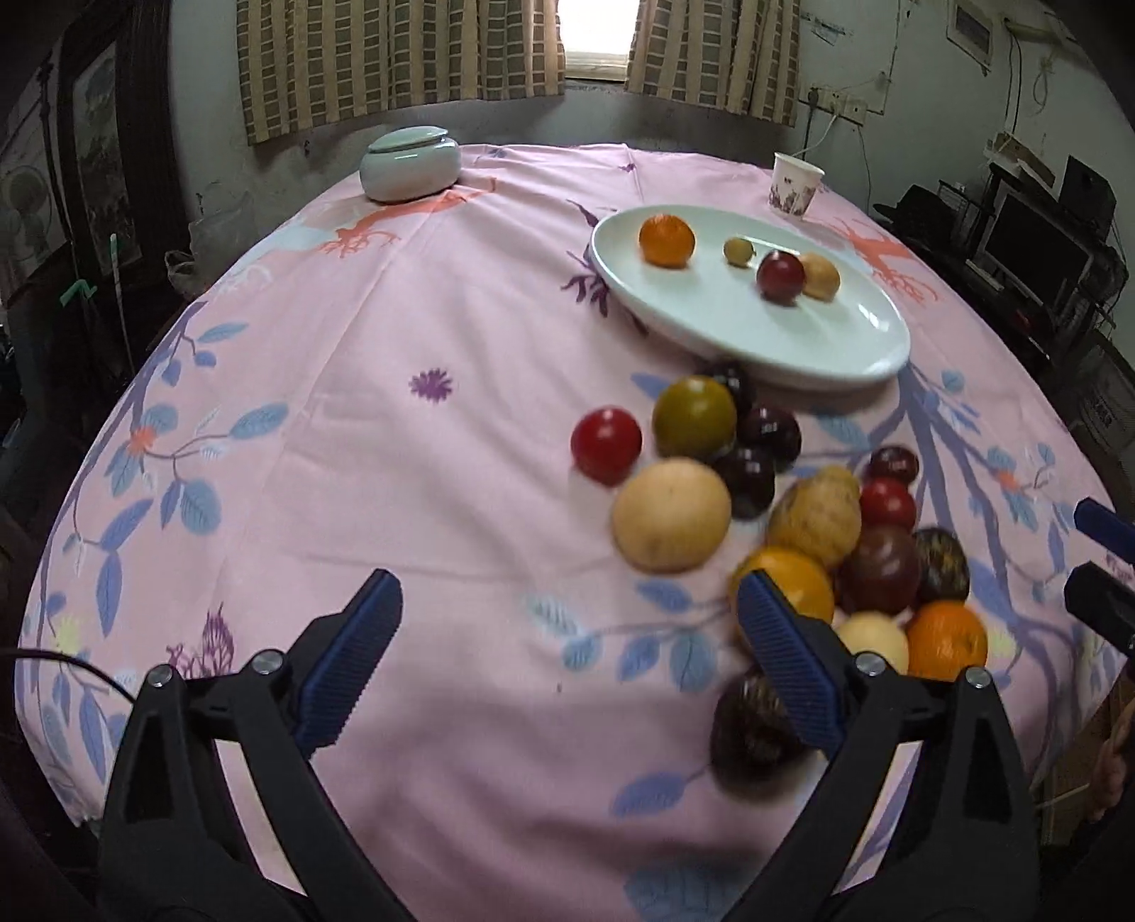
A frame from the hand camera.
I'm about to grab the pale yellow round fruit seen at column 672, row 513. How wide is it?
45 mm
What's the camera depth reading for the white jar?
425 mm
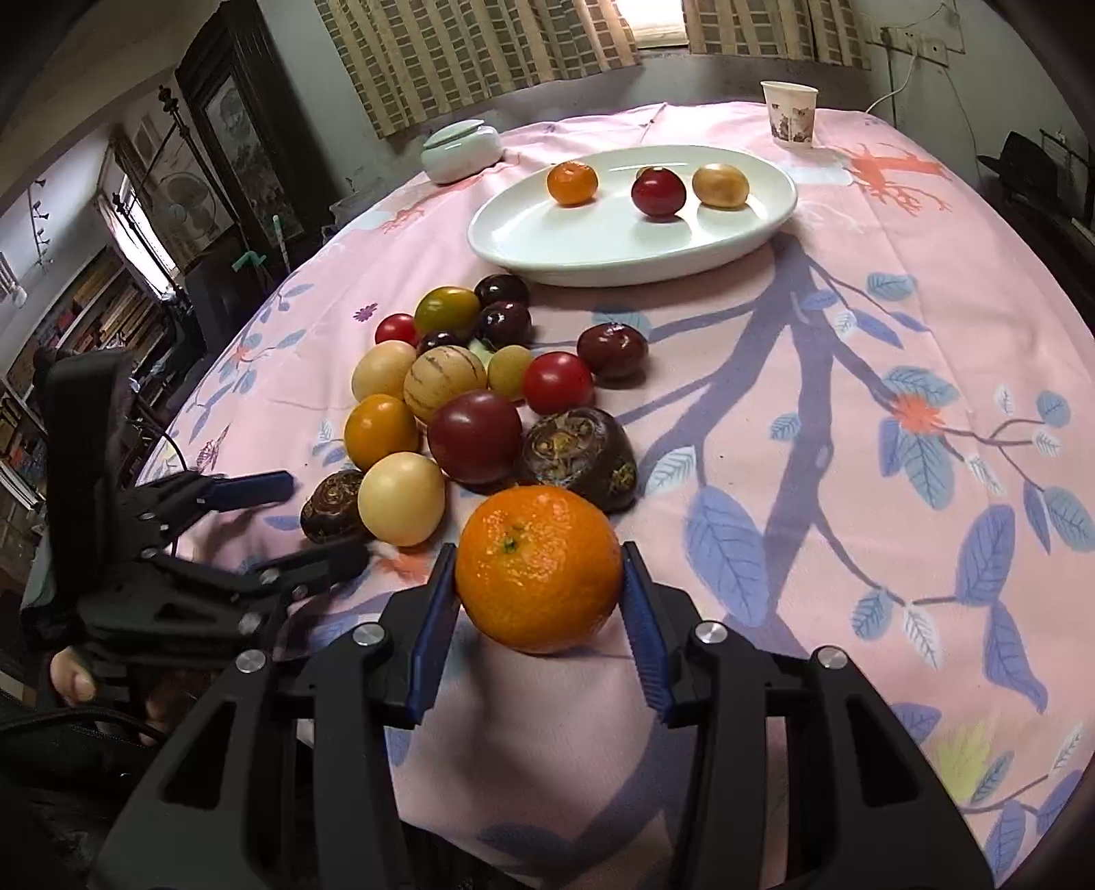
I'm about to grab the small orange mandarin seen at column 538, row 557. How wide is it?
42 mm
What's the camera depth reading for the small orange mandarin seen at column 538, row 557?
96 mm
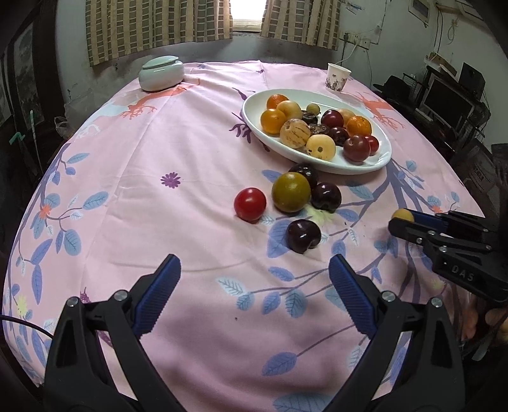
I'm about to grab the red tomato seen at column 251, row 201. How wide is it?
29 mm
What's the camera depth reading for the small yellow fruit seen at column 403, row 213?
152 mm
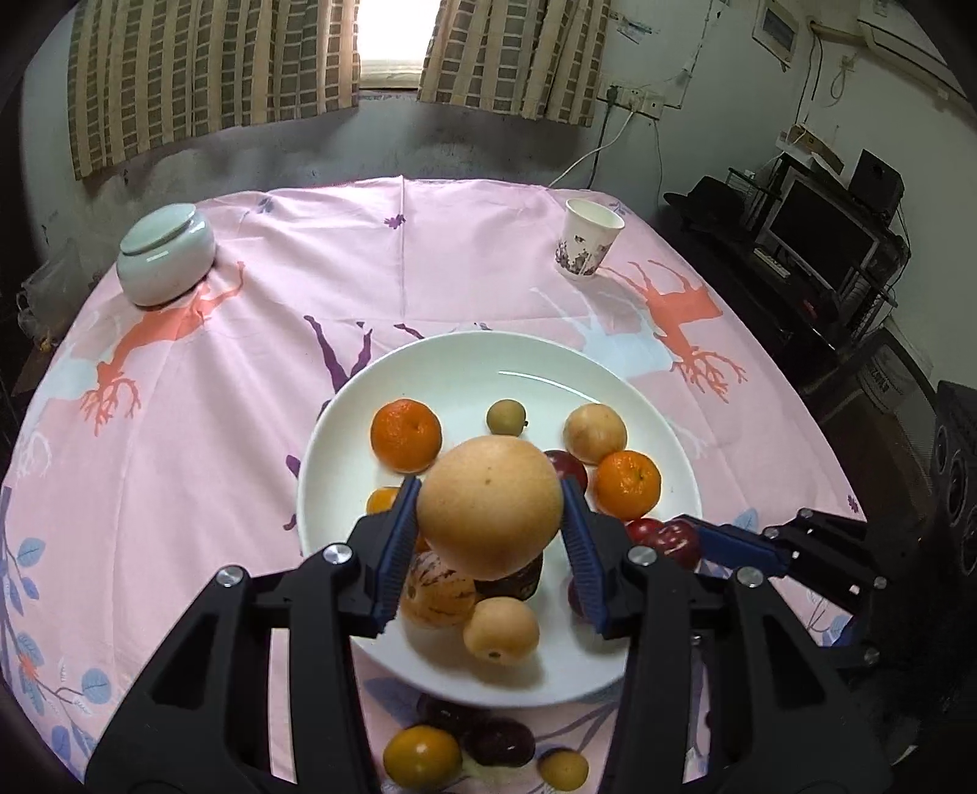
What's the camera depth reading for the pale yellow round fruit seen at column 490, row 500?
96 mm
